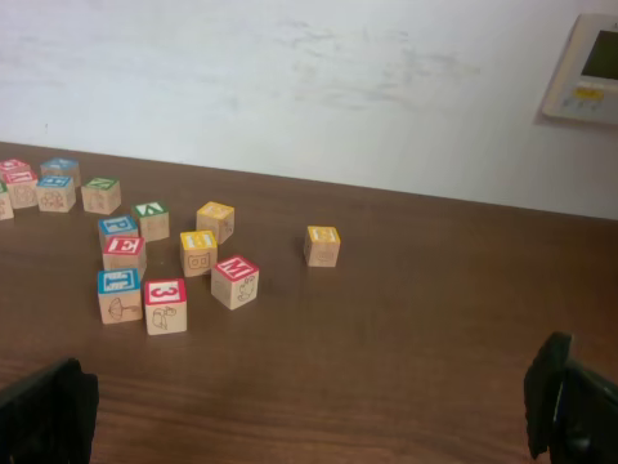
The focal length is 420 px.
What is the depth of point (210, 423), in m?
0.267
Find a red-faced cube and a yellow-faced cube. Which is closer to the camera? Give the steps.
Red-faced cube: at (124, 251), depth: about 36.4 cm
Yellow-faced cube: at (215, 214), depth: about 43.9 cm
Comparison: 36.4 < 43.9
Closer: red-faced cube
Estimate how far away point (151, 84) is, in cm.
56.2
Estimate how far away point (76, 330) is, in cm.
32.1
